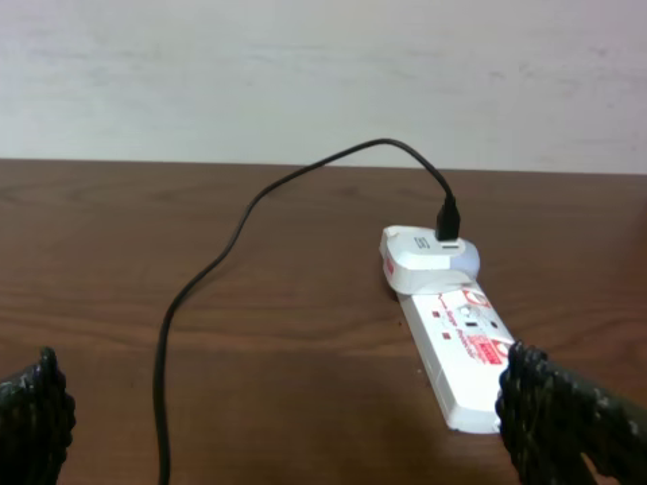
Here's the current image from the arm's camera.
Depth-wise, along the approach, the white adapter lies in front of the fingers by 6.9 inches.
The white adapter lies to the gripper's right.
